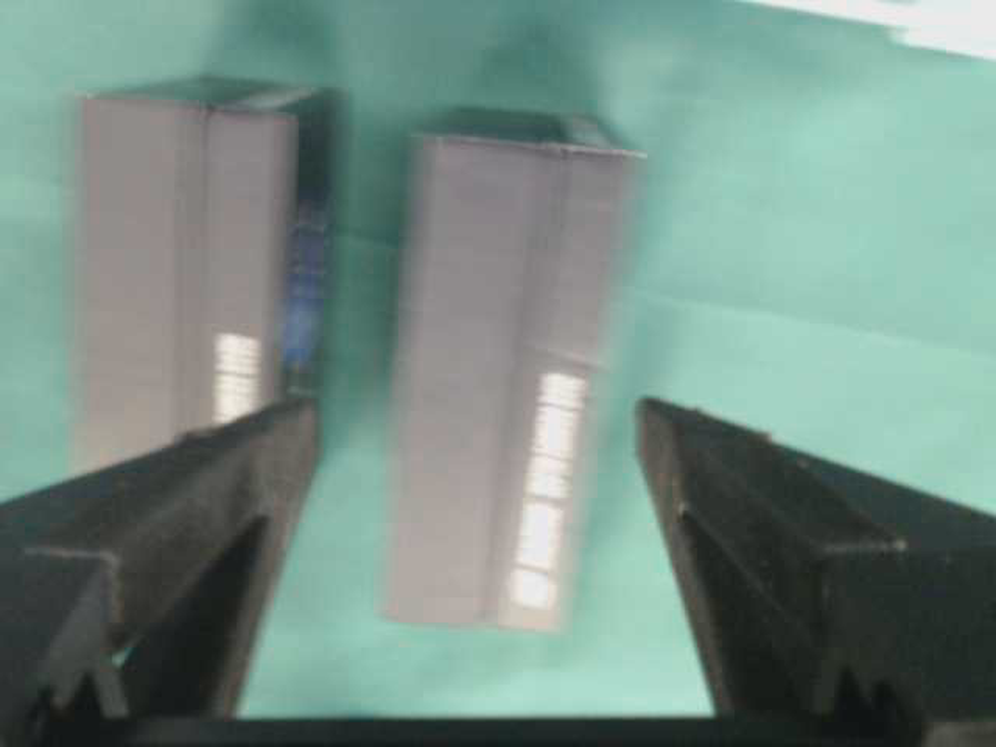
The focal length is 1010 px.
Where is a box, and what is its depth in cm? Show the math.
Position in the image: (520, 195)
Edge pixels: (397, 360), (594, 380)
Size in the image = √((594 - 397)² + (380 - 360)²) = 198 px
True size ≈ 5.3 cm
Distance from the camera = focal length × true size / size in the image = 1010 × 5.3 / 198 = 27.0 cm
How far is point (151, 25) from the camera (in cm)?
32.7
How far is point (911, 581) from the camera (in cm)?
8.6
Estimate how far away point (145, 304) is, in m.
0.266
